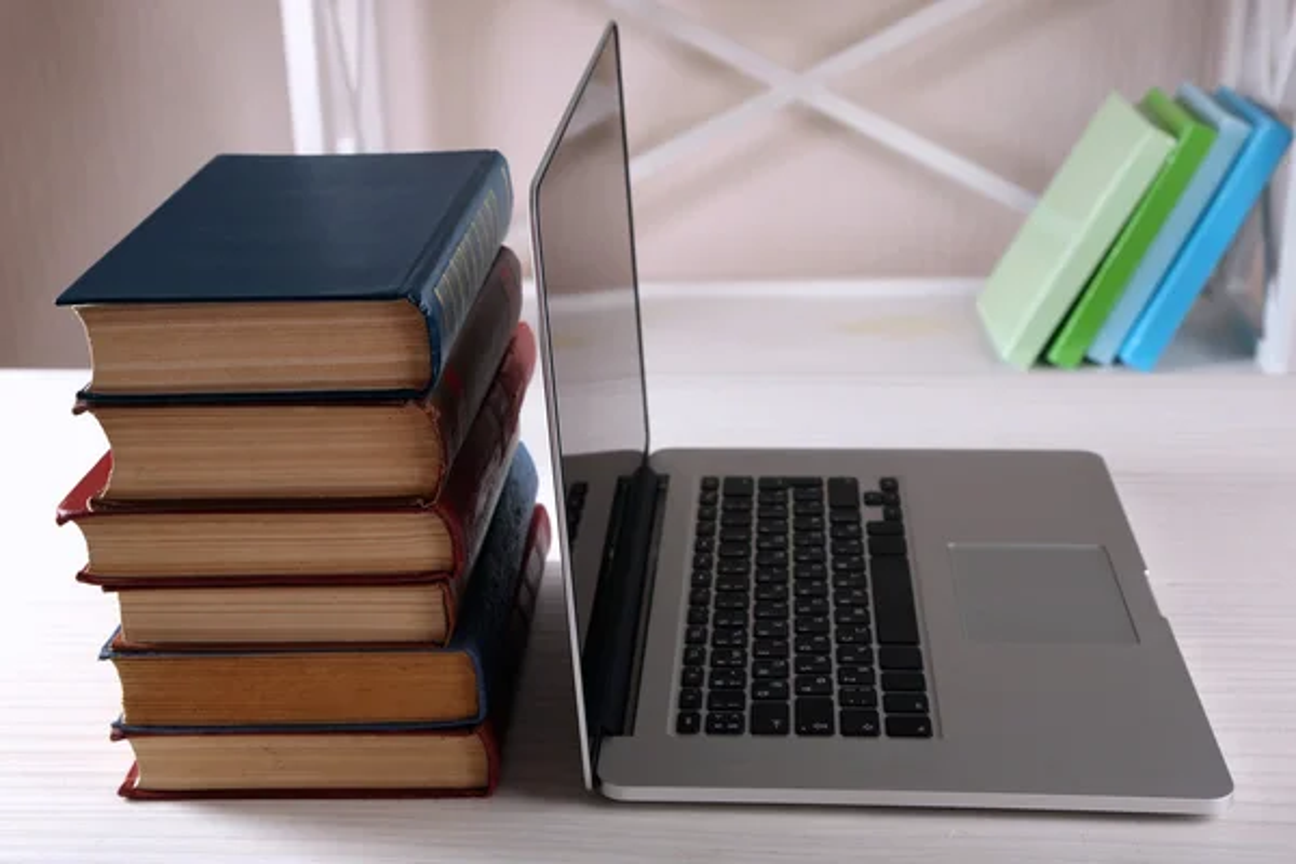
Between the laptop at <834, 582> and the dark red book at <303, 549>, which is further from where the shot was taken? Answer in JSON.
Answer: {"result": "laptop"}
